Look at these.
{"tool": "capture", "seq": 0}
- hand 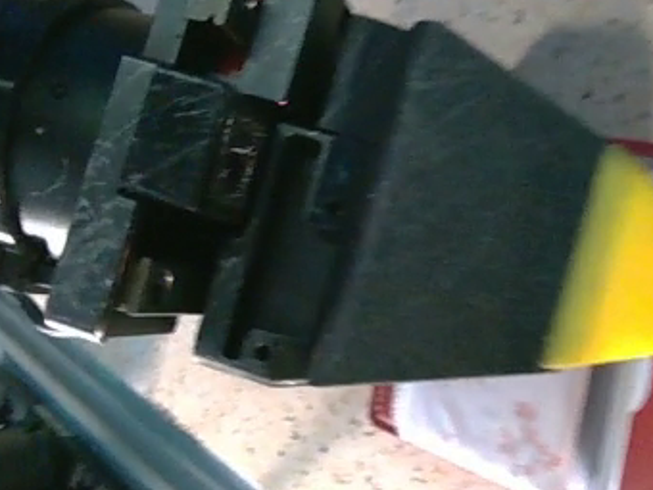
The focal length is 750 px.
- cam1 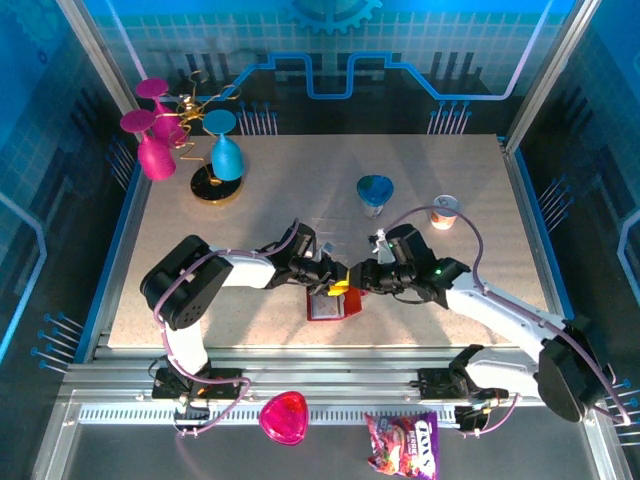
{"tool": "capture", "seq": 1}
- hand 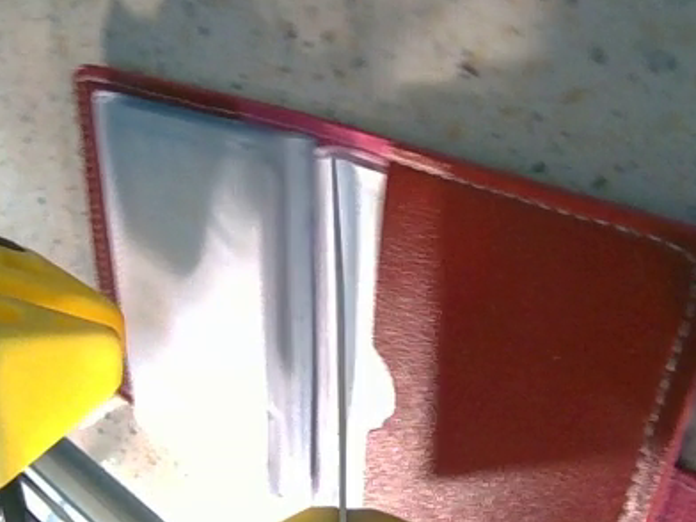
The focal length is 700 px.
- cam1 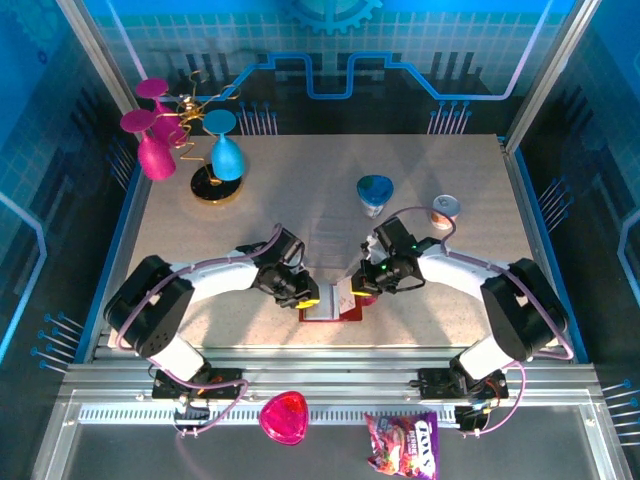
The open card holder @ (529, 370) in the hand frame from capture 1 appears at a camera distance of 4.5 inches.
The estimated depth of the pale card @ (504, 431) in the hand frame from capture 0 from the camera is 8.1 inches.
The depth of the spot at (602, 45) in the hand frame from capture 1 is 3.9 inches.
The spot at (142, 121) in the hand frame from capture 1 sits 6.1 inches from the camera.
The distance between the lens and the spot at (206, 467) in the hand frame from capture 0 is 13.5 inches.
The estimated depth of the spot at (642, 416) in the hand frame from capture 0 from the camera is 7.0 inches.
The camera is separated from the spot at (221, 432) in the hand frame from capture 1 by 7.1 inches.
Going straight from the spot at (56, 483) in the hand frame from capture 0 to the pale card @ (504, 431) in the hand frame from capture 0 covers 12.5 inches.
